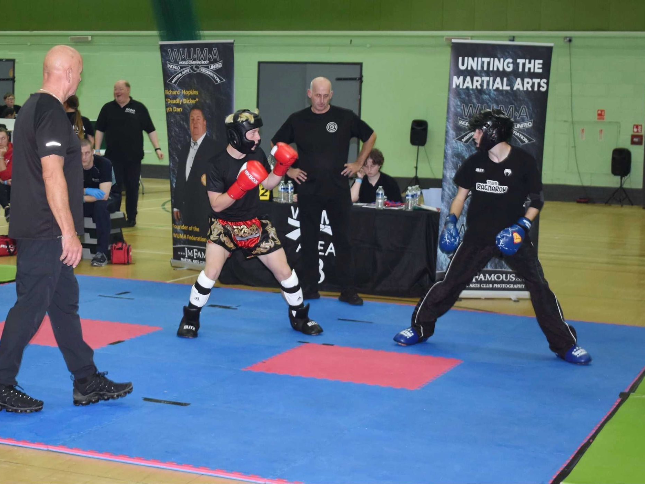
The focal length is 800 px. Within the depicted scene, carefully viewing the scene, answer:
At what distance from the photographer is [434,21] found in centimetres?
1743

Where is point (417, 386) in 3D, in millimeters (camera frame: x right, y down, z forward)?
(577, 874, 4856)

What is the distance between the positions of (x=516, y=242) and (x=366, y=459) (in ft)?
7.11

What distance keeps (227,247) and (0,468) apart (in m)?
2.59

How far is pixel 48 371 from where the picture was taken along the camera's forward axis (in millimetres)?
4931

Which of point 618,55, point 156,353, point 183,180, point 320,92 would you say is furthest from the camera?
point 618,55

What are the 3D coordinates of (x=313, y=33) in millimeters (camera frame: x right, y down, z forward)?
(-212, -4740, 18203)

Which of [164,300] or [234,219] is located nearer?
[234,219]

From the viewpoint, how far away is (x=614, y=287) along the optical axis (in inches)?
326

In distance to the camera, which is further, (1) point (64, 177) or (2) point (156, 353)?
(2) point (156, 353)

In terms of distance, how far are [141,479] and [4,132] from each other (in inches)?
300

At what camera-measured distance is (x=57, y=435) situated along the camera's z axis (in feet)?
12.8

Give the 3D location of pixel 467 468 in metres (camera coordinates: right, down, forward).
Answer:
(0.65, 1.02, 3.59)

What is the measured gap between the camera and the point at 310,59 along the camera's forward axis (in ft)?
60.0

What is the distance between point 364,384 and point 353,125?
2.96m

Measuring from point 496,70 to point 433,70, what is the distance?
10449mm

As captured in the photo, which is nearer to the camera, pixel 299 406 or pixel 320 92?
pixel 299 406

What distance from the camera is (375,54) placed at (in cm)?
1791

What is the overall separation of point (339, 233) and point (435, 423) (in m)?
3.14

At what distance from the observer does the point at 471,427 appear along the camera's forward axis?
4.15 metres

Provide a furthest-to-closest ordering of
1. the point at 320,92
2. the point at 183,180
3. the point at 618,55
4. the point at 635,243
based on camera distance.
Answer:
1. the point at 618,55
2. the point at 635,243
3. the point at 183,180
4. the point at 320,92

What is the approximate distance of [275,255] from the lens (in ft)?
19.2

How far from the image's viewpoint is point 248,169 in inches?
211
